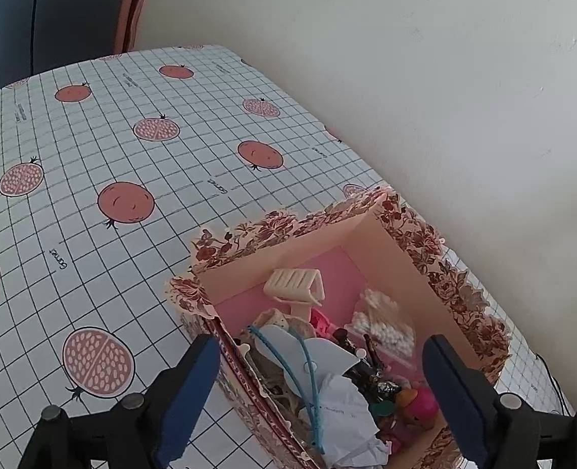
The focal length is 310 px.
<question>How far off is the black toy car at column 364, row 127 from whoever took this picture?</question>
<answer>I'd need a view that shows the black toy car, and this one doesn't.</answer>
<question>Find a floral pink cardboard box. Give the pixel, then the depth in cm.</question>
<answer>column 426, row 232, 31.0 centimetres</answer>
